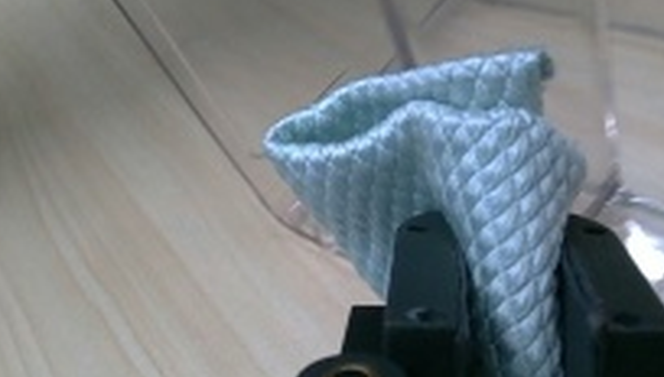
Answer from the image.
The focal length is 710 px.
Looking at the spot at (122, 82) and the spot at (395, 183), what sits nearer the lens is the spot at (395, 183).
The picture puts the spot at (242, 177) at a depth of 22.6 cm.
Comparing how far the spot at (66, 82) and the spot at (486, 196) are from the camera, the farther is the spot at (66, 82).
